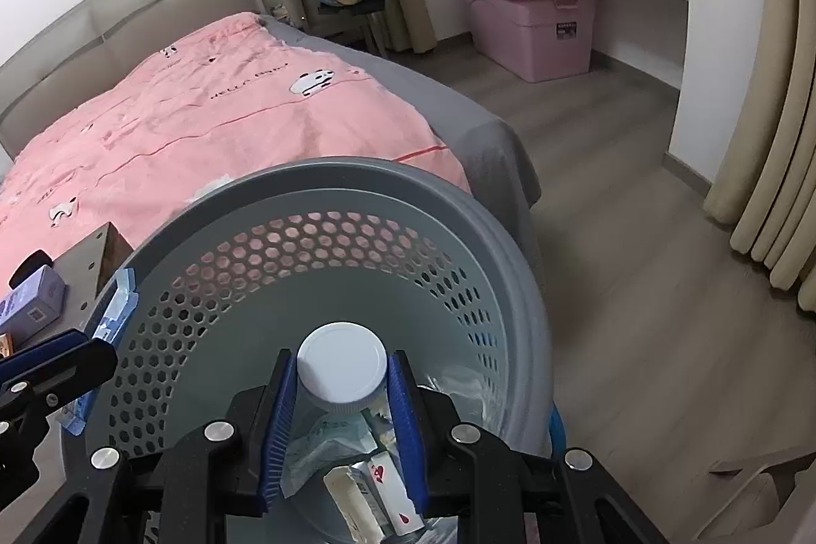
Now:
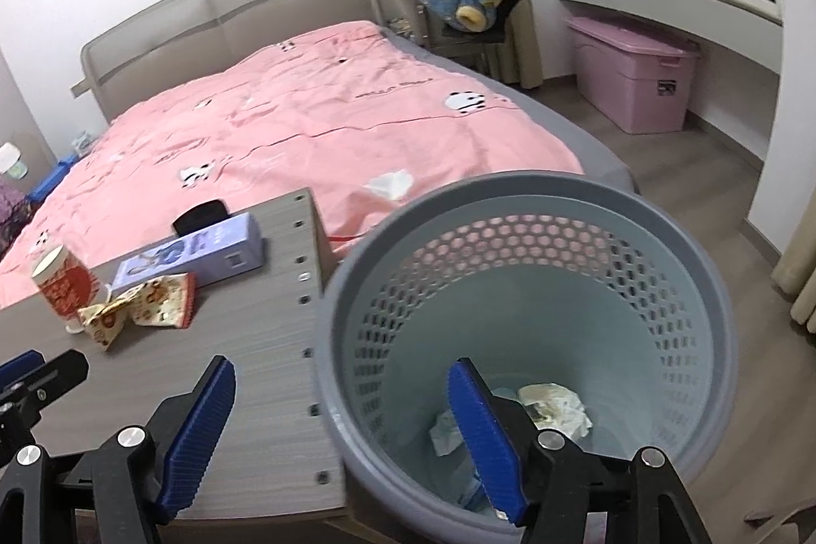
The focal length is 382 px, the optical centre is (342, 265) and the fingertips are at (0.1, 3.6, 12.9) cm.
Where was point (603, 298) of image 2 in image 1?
[412, 294]
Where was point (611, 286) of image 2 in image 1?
[417, 281]
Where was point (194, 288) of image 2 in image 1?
[12, 347]
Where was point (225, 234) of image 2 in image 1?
[26, 292]
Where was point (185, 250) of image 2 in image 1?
[4, 311]
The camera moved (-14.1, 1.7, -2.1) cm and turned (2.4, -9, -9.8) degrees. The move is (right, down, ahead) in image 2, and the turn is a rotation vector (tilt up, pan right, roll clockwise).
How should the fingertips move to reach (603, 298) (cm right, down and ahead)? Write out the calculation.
In image 1: (412, 294)
Lens distortion: too large to triangulate
Depth: about 27.3 cm
Right of the camera: about 22.5 cm
Down from the camera: about 2.8 cm
From the fingertips = (right, down, depth) - fingertips = (22.5, 2.8, 27.3) - (0.1, 3.6, 12.9) = (22.4, -0.8, 14.4) cm
Between the fingers? no
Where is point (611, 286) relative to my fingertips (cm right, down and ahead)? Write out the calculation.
In image 1: (417, 281)
Lens distortion: too large to triangulate
Depth: about 26.4 cm
Right of the camera: about 22.7 cm
Down from the camera: about 1.8 cm
From the fingertips = (right, down, depth) - fingertips = (22.7, 1.8, 26.4) - (0.1, 3.6, 12.9) = (22.6, -1.8, 13.5) cm
Between the fingers? no
